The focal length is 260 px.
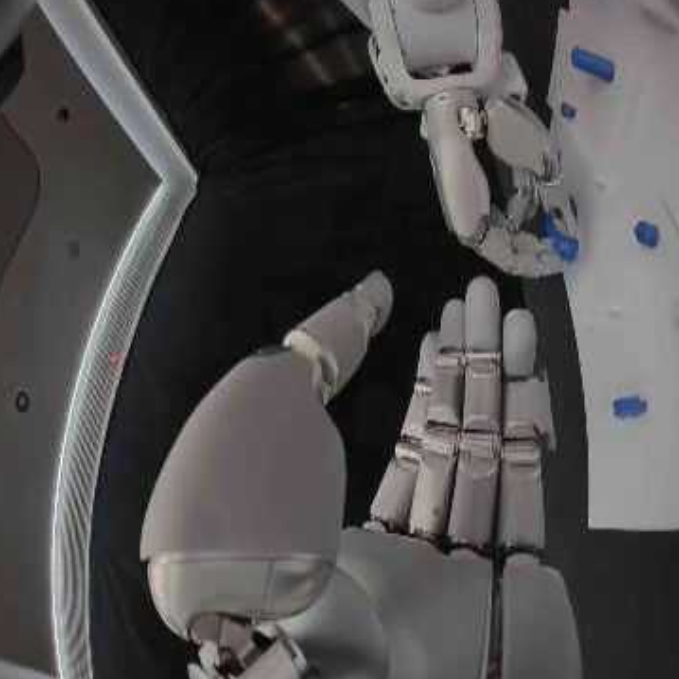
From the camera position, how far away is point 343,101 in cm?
112.8

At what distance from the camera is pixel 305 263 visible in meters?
0.90

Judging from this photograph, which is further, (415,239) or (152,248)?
(152,248)

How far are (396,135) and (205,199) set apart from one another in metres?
1.13

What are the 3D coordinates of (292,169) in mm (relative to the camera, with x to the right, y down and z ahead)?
(-238, -679, 1186)

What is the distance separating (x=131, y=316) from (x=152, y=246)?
346 mm

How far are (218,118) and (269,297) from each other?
1.09 meters

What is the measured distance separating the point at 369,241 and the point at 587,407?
754 millimetres

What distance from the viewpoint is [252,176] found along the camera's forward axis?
129.5cm

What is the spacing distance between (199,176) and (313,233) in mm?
1199

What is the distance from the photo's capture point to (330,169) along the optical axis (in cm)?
108.8

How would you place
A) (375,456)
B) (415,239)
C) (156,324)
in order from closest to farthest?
(375,456) < (415,239) < (156,324)

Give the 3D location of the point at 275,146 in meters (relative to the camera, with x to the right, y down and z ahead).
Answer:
(-0.372, -0.890, 1.328)

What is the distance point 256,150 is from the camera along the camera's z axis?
1.36 m

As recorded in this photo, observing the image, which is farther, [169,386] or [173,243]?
[173,243]

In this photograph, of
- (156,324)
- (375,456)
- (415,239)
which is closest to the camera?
(375,456)

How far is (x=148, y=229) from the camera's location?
3.974 ft

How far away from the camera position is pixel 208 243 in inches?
46.73

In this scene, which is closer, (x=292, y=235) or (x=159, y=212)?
(x=292, y=235)

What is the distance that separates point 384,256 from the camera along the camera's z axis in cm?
80.2

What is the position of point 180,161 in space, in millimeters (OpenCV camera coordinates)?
(-1010, -932, 1357)

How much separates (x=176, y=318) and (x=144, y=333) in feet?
0.86

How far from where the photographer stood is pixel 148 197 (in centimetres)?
118.9
